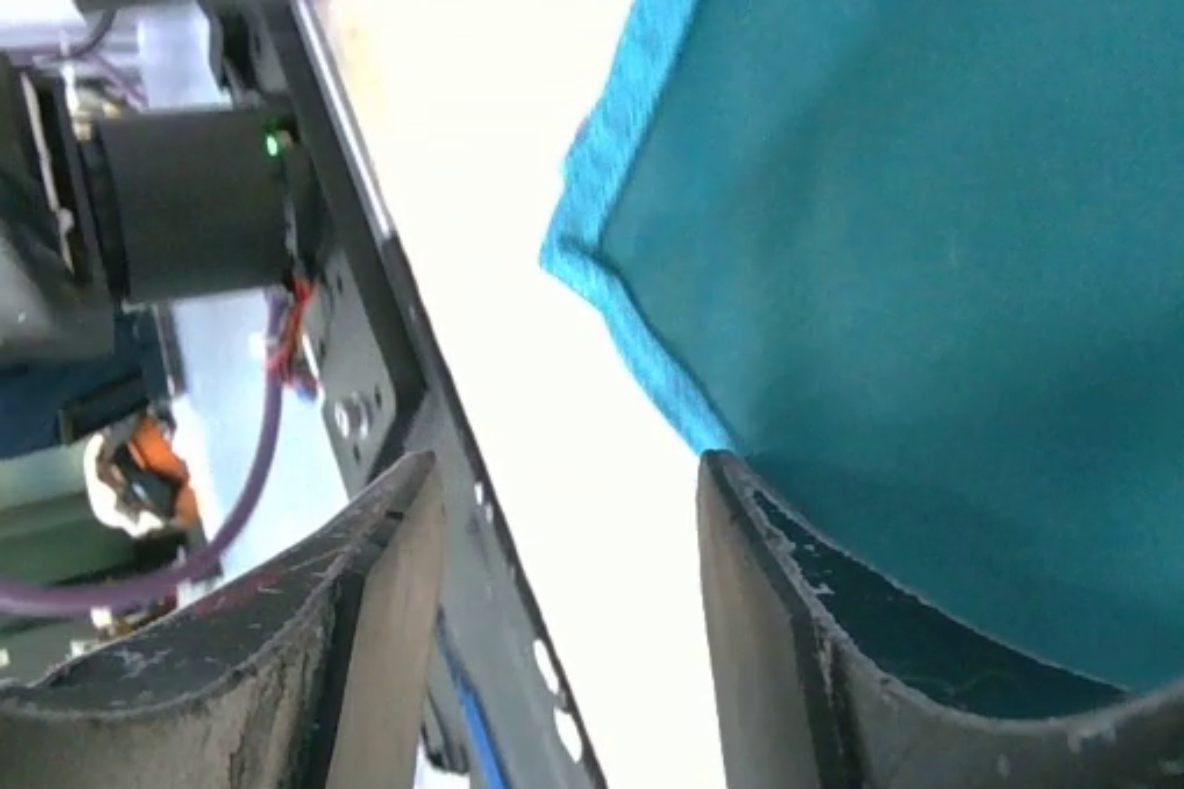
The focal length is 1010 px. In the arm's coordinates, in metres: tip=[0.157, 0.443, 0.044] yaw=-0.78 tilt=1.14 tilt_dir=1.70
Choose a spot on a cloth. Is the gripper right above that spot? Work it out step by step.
Cloth: pixel (1064, 233)
Where the gripper would land: (710, 439)
Gap right in the picture: about 0.058 m
Gap up in the picture: about 0.043 m
Picture right, in the arm's axes = (cos(yaw), sin(yaw)) = (cos(-0.78), sin(-0.78)) = (0.711, -0.703)
Picture up, in the arm's axes = (-sin(yaw), cos(yaw)) = (0.703, 0.711)
Move = gap right * picture right + gap up * picture up = 0.058 * (0.711, -0.703) + 0.043 * (0.703, 0.711) = (0.071, -0.010) m
New position = tip + move = (0.157, 0.443) + (0.071, -0.010) = (0.228, 0.433) m
Distance to move = sqrt(0.071^2 + (-0.010)^2) = 0.072 m
Lined up (within 0.02 m)? 0.072 >= 0.02, so no
